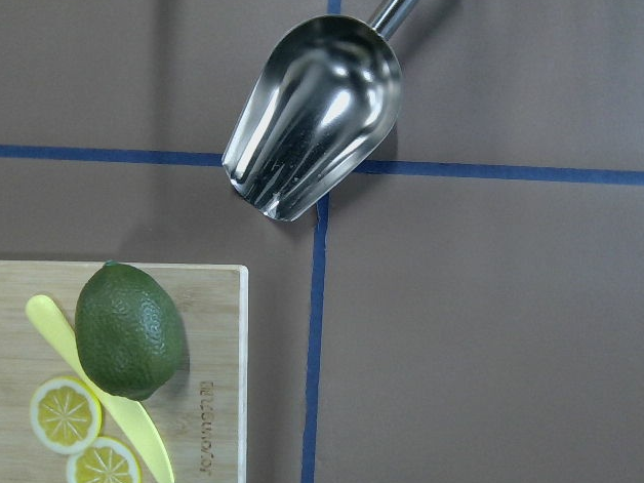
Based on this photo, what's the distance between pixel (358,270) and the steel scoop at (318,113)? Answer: 4.7 inches.
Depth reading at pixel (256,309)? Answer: 14.5 inches.
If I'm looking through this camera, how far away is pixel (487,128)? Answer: 13.9 inches.
